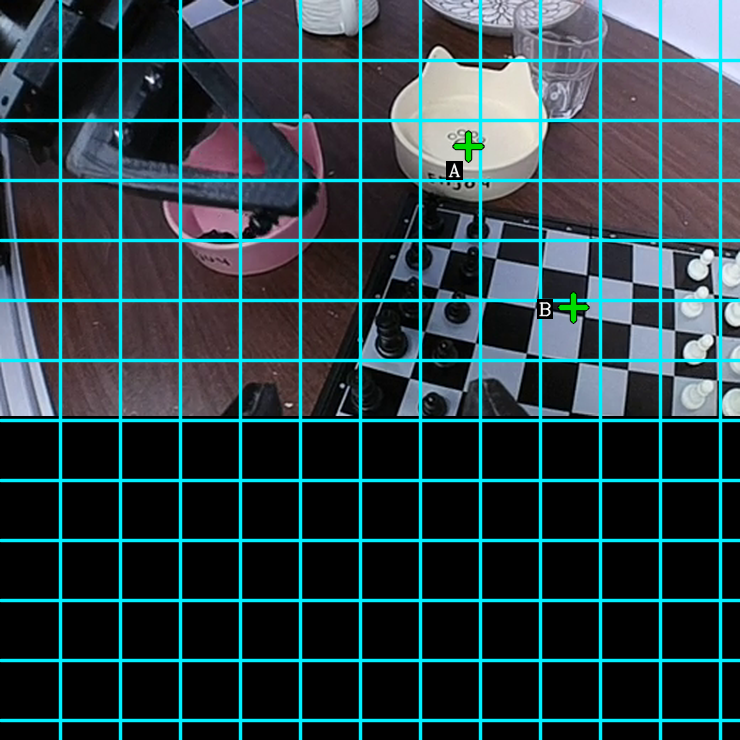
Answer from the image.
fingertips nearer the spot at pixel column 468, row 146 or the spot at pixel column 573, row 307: The spot at pixel column 573, row 307
